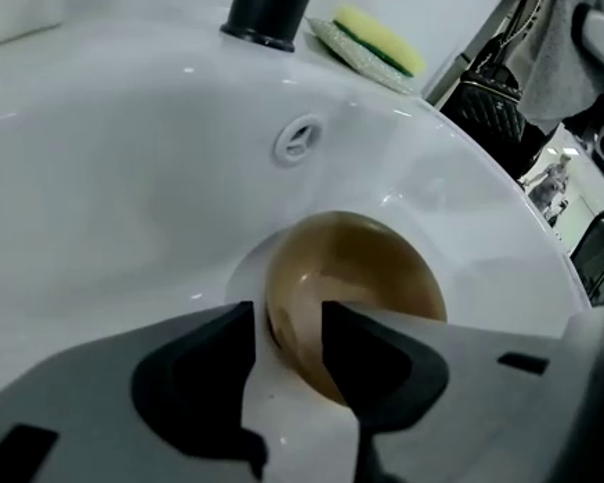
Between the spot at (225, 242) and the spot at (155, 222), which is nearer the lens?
spot at (155, 222)
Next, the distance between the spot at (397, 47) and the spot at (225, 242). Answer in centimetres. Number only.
23.0
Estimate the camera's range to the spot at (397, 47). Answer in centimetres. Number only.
13.8
